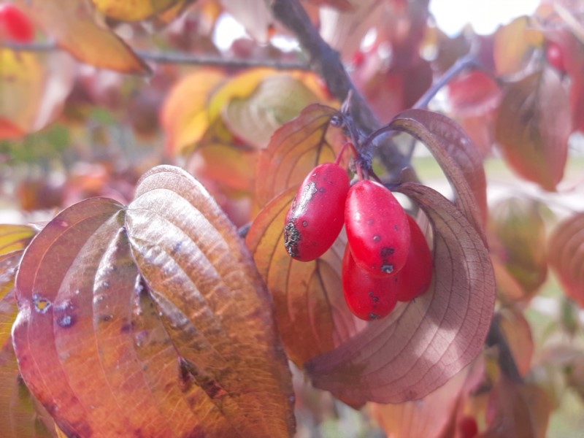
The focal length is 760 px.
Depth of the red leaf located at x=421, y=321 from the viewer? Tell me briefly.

12.2 cm.

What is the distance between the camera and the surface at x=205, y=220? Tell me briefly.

Roughly 10.1 cm from the viewpoint.

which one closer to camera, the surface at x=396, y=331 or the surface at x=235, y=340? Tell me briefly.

It looks like the surface at x=235, y=340 is nearer.

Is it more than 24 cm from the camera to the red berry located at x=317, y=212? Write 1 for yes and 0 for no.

0

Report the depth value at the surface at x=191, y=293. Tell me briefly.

It's about 10.2 cm away.

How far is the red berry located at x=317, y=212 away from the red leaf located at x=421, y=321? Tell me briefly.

That's roughly 2.8 cm.

